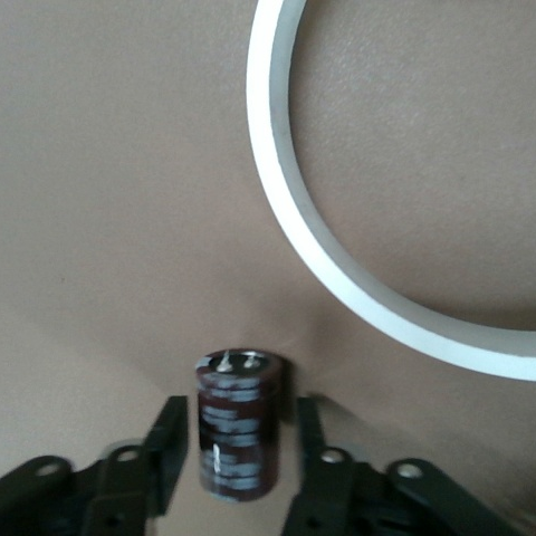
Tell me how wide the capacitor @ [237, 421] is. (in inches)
1.1 inches

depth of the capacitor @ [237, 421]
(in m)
0.142 meters

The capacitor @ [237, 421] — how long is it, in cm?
5.2 centimeters

